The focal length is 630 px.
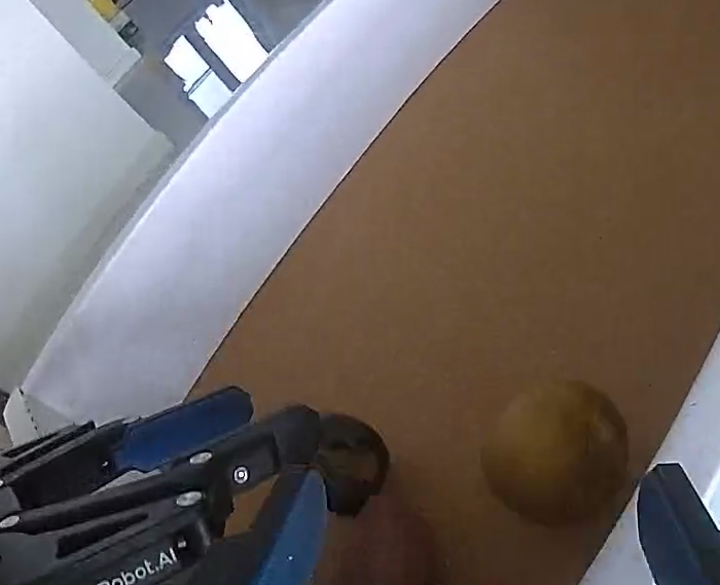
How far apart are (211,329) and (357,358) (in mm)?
109

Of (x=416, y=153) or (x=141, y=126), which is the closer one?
(x=416, y=153)

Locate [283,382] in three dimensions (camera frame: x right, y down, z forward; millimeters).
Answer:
(-40, 46, 325)

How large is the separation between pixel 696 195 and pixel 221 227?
0.826 ft

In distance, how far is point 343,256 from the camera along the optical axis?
13.87 inches

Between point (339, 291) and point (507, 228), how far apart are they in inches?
3.79

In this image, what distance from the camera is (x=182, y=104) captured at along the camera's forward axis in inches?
91.16

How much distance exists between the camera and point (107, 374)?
332mm

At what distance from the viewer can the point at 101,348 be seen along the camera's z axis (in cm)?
32.7

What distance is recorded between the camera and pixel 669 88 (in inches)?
11.25

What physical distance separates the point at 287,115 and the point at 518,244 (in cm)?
16.2

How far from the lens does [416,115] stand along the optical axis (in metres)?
0.390

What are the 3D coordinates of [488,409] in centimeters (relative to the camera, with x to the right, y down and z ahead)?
(5.1, 4.7, 24.8)

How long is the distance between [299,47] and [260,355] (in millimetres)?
178

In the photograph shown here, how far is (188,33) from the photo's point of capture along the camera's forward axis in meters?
2.859

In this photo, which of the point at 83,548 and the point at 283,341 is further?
the point at 283,341

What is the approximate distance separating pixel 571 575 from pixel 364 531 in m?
0.084

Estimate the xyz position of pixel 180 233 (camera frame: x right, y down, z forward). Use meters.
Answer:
(-0.101, -0.033, 0.344)

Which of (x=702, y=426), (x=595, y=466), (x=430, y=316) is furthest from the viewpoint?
(x=430, y=316)

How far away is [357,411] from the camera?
0.285 m

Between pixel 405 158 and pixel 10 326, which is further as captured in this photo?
pixel 10 326

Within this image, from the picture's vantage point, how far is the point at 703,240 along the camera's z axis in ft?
0.759

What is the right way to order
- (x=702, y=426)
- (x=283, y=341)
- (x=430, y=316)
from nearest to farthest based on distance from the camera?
(x=702, y=426), (x=430, y=316), (x=283, y=341)
